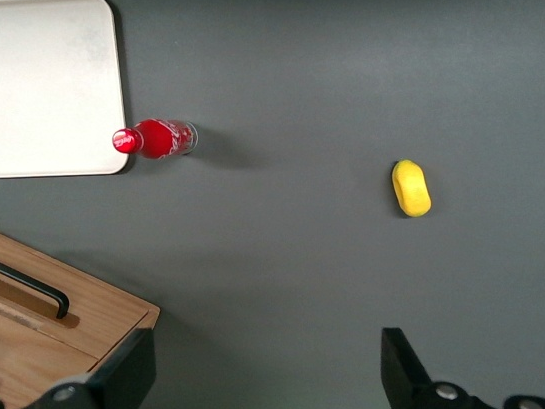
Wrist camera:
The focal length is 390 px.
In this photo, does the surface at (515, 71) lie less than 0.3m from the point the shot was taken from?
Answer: no
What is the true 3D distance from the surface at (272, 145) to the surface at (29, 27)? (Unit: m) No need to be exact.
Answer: 0.41
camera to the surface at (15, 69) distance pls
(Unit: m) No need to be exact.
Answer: 0.61
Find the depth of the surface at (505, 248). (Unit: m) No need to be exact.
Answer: 0.59
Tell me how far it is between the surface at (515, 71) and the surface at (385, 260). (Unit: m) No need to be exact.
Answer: 0.34
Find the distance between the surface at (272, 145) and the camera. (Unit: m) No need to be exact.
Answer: 0.59
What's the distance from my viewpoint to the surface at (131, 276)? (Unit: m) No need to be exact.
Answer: 0.66
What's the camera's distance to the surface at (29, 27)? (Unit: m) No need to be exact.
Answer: 0.59
